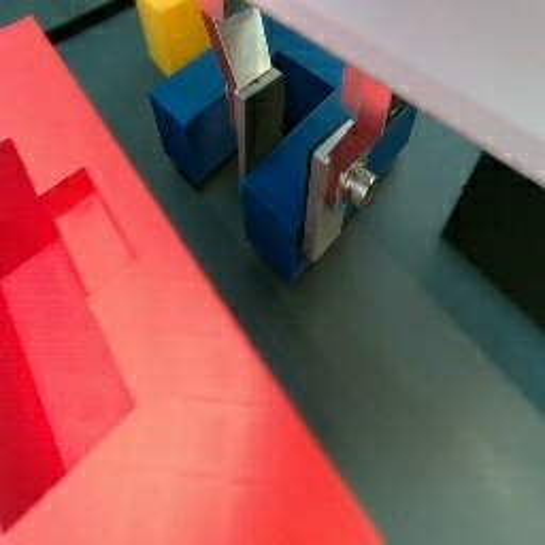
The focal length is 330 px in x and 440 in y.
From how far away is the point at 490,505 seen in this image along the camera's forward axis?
0.12 metres

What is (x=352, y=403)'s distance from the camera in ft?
0.46

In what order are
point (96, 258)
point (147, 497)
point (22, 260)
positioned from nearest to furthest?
point (147, 497) → point (96, 258) → point (22, 260)

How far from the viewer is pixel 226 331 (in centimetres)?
9.4

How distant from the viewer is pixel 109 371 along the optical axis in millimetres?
137

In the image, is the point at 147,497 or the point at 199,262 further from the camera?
the point at 199,262

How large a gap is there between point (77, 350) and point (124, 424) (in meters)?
0.07

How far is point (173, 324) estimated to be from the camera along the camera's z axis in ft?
0.31

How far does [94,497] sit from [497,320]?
168 mm

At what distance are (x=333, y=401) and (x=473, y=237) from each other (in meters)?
0.09

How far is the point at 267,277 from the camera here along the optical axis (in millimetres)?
164

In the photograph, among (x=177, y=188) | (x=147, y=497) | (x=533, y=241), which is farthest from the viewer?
(x=177, y=188)

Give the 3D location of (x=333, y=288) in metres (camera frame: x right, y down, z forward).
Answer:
(0.032, 0.005, 0.162)

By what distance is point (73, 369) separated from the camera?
13.7 cm

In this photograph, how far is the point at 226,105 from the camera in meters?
0.18

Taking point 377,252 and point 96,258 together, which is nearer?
point 96,258

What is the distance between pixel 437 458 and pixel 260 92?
0.424ft

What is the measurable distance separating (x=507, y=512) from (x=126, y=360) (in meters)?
0.14

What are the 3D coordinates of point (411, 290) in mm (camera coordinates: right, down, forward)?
(71, 6, 161)

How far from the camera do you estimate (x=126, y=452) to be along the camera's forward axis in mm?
80

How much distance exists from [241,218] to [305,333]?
0.197ft

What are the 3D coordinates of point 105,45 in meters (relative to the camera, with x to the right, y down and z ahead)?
(-0.124, -0.133, 0.254)

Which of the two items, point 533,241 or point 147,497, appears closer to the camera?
point 147,497
